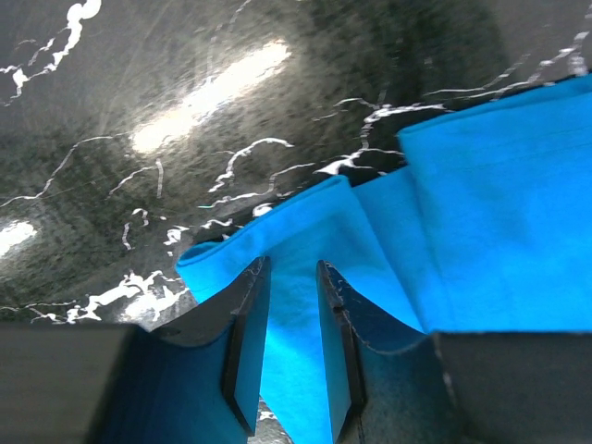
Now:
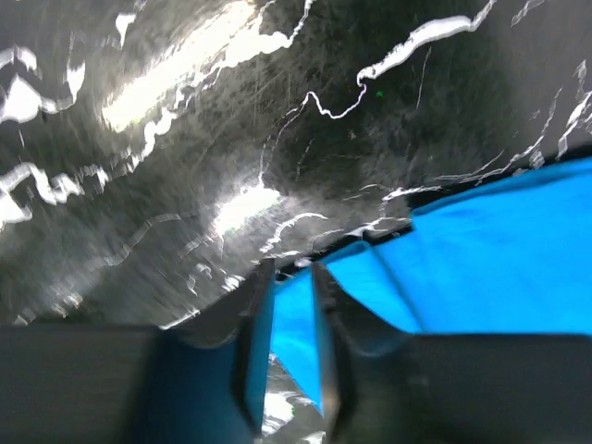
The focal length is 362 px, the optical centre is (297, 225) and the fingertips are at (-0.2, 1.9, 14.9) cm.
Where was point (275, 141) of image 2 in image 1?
[226, 33]
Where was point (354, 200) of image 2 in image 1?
[328, 120]
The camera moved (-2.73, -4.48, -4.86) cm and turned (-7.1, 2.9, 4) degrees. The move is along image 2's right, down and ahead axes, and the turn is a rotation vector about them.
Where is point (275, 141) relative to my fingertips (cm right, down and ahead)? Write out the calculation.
Same point in image 1: (226, 33)
Lens distortion: small
With the camera's turn undone = (226, 33) rotated by (7.1, -2.9, -4) degrees = (184, -25)
Parallax in y = -25 − 141 = -166 px
Pixels from centre = -25 − 225 = -250 px
Depth = (focal length × move down − pixels from centre × move ahead) ÷ parallax = (362 × (-4.48) − (-250) × (-4.86)) ÷ (-166) = (-1621.76 − 1215) ÷ (-166) = -2836.76 ÷ (-166) = 17.1 cm
Right of the camera = (x − centre x) × depth ÷ focal length = (275 − 297) × 17.1 ÷ 362 = -1.0 cm
Down from the camera = (y − centre y) × depth ÷ focal length = (141 − 225) × 17.1 ÷ 362 = -4.0 cm
Offset = (right, down, depth) − fingertips = (-1.0, -4.0, 17.1) − (-0.2, 1.9, 14.9) = (-0.8, -5.9, 2.2) cm
Between the fingers? no
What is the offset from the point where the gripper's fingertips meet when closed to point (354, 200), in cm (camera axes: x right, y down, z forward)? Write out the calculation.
Same point in image 1: (328, 120)
Lens distortion: small
With the camera's turn undone = (328, 120) rotated by (7.1, -2.9, -4) degrees = (301, 68)
Parallax in y = 68 − 200 = -132 px
Pixels from centre = 68 − 225 = -157 px
Depth = (focal length × move down − pixels from centre × move ahead) ÷ parallax = (362 × (-4.48) − (-157) × (-4.86)) ÷ (-132) = (-1621.76 − 763.02) ÷ (-132) = -2384.78 ÷ (-132) = 18.1 cm
Right of the camera = (x − centre x) × depth ÷ focal length = (354 − 297) × 18.1 ÷ 362 = 2.9 cm
Down from the camera = (y − centre y) × depth ÷ focal length = (200 − 225) × 18.1 ÷ 362 = -1.3 cm
Offset = (right, down, depth) − fingertips = (2.9, -1.3, 18.1) − (-0.2, 1.9, 14.9) = (3.1, -3.2, 3.2) cm
Between the fingers? no
